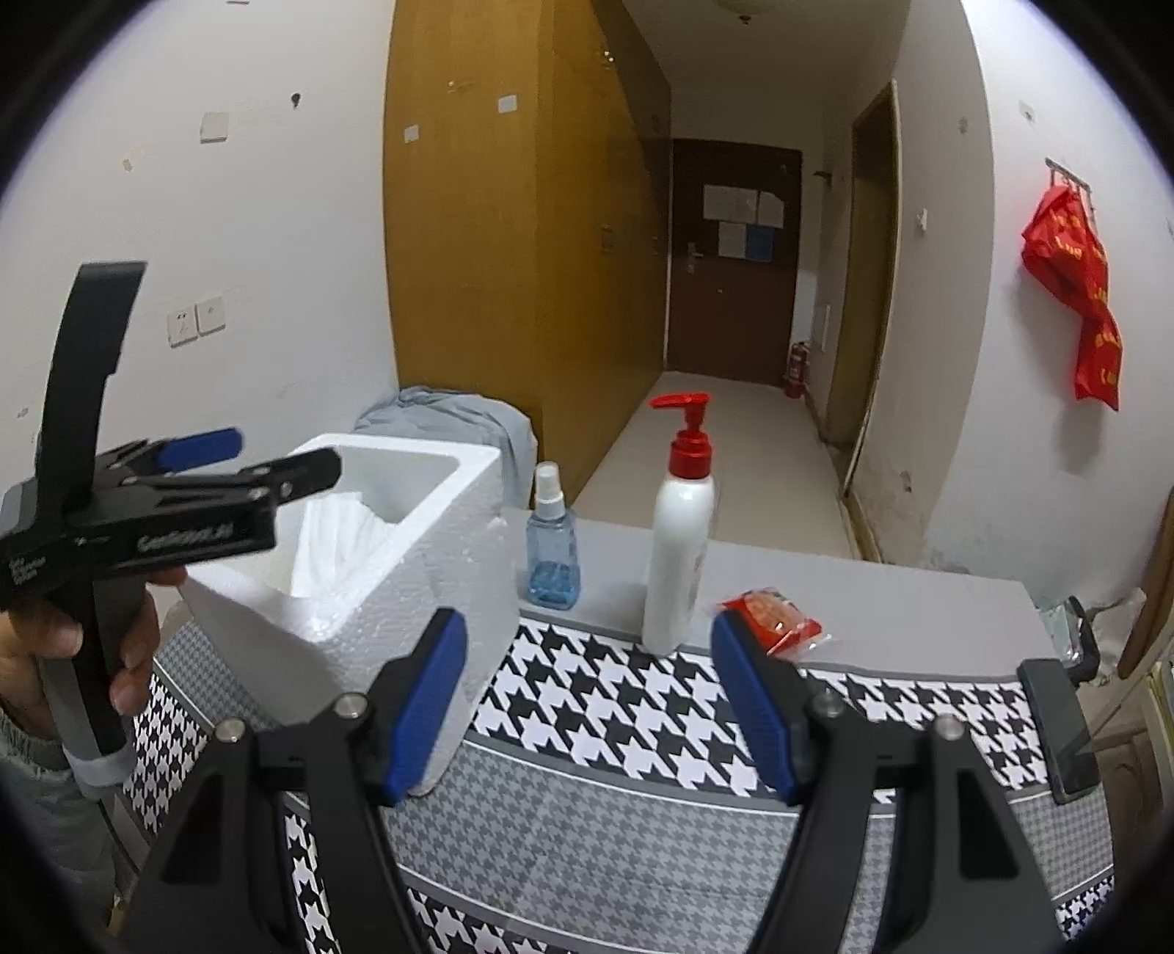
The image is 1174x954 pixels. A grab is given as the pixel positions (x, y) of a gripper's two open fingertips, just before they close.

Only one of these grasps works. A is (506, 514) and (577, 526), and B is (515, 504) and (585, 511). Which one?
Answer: B

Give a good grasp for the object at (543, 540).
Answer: [[517, 500], [586, 511]]

